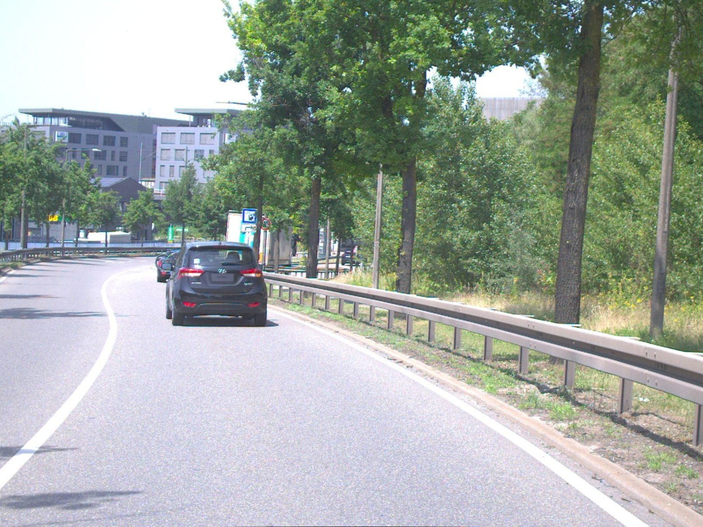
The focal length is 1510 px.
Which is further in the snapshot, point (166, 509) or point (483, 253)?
point (483, 253)

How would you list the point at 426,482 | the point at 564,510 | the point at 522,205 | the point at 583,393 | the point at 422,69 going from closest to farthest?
1. the point at 564,510
2. the point at 426,482
3. the point at 583,393
4. the point at 422,69
5. the point at 522,205

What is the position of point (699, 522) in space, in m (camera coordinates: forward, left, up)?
(8.06, -1.86, -1.37)

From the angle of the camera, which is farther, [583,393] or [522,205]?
[522,205]

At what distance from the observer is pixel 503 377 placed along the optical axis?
645 inches

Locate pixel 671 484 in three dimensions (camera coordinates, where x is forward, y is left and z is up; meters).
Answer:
(9.25, -1.96, -1.35)

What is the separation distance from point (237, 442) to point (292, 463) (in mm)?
1289

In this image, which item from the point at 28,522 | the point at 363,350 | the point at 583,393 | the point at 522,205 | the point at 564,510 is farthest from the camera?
the point at 522,205

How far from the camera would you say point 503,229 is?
45908 millimetres

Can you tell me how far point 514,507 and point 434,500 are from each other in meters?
0.47

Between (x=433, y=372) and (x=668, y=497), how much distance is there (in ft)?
29.3

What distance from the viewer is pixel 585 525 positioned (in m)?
8.23

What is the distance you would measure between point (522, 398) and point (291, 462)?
426cm

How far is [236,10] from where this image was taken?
41360mm

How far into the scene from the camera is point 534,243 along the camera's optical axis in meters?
43.2

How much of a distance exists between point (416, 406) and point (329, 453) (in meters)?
3.25

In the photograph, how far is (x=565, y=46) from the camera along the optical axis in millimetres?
17331

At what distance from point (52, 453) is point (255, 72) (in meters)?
31.2

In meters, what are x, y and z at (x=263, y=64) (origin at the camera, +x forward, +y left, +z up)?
(39.98, 2.35, 5.25)

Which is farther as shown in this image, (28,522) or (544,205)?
(544,205)

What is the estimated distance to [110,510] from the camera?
860cm

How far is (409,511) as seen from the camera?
878 centimetres

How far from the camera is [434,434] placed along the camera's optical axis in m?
12.1
